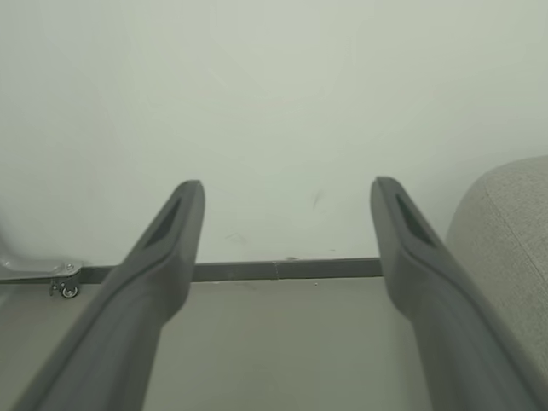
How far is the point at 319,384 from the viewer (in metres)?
0.730

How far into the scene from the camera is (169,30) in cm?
74.3

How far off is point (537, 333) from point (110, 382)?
1.310 ft

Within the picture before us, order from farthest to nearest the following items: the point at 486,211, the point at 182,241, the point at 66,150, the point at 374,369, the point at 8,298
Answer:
1. the point at 8,298
2. the point at 66,150
3. the point at 374,369
4. the point at 486,211
5. the point at 182,241

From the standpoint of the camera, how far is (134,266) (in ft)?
0.282

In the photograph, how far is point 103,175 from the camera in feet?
3.010

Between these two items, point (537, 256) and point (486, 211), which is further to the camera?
point (486, 211)

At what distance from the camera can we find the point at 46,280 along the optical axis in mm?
1084

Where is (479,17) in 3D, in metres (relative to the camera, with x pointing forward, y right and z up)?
(0.659, 0.317, 0.290)

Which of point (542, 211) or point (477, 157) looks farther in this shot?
point (477, 157)

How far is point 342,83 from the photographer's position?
74.4cm

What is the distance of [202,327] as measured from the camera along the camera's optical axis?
88.4 centimetres

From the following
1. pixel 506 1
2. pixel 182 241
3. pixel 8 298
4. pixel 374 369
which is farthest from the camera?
pixel 8 298

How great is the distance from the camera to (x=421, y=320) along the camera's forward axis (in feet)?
0.271

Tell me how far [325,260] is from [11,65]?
0.759 m

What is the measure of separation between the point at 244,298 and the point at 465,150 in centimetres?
54.4

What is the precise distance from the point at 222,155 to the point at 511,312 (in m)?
0.589

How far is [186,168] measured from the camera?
2.875 feet

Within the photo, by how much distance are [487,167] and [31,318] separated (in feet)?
3.418

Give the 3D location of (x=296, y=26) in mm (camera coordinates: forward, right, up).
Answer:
(708, 37, 296)

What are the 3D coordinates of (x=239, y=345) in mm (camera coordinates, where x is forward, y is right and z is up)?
(830, -69, -277)

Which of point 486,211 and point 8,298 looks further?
point 8,298

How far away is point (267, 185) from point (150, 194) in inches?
10.38
